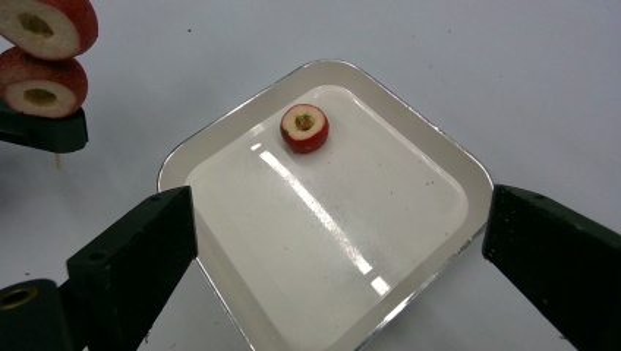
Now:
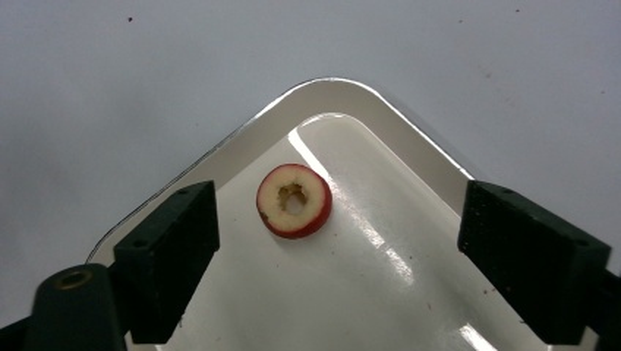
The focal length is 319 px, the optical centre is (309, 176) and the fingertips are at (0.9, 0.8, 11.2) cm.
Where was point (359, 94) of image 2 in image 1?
[348, 70]
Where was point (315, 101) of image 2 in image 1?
[319, 75]
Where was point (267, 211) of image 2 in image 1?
[288, 128]
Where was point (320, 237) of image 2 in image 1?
[320, 154]
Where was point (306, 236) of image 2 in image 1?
[311, 152]
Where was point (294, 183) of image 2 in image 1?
[305, 115]
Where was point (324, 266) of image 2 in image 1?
[322, 170]
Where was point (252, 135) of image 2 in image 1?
[278, 92]
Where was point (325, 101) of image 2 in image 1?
[325, 76]
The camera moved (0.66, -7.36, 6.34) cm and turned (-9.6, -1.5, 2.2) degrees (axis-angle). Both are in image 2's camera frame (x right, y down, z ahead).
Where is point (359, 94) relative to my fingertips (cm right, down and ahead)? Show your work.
Match in image 1: (348, 70)
Lens distortion: small
With the camera's turn undone = (348, 70) rotated by (9.6, 1.5, -2.2) degrees = (354, 4)
Parallax in y = 4 - 94 = -90 px
Pixels from centre = 4 - 176 = -172 px
Depth = (focal length × move down - pixels from centre × move ahead) / parallax = (319 × (-7.36) - (-172) × 6.34) / (-90) = (-2347.84 - (-1090.48)) / (-90) = -1257.36 / (-90) = 14.0 cm
Right of the camera = (x - centre x) × depth / focal length = (359 - 309) × 14.0 / 319 = 2.2 cm
Down from the camera = (y - centre y) × depth / focal length = (94 - 176) × 14.0 / 319 = -3.6 cm
Offset = (right, down, depth) - fingertips = (2.2, -3.6, 14.0) - (0.9, 0.8, 11.2) = (1.3, -4.4, 2.8) cm
Between the fingers? no
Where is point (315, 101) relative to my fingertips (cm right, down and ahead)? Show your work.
Match in image 1: (319, 75)
Lens distortion: small
With the camera's turn undone = (319, 75) rotated by (9.6, 1.5, -2.2) degrees = (323, 12)
Parallax in y = 12 - 101 = -89 px
Pixels from centre = 12 - 176 = -164 px
Depth = (focal length × move down - pixels from centre × move ahead) / parallax = (319 × (-7.36) - (-164) × 6.34) / (-89) = (-2347.84 - (-1039.76)) / (-89) = -1308.08 / (-89) = 14.7 cm
Right of the camera = (x - centre x) × depth / focal length = (315 - 309) × 14.7 / 319 = 0.3 cm
Down from the camera = (y - centre y) × depth / focal length = (101 - 176) × 14.7 / 319 = -3.5 cm
Offset = (right, down, depth) - fingertips = (0.3, -3.5, 14.7) - (0.9, 0.8, 11.2) = (-0.6, -4.3, 3.5) cm
Between the fingers? no
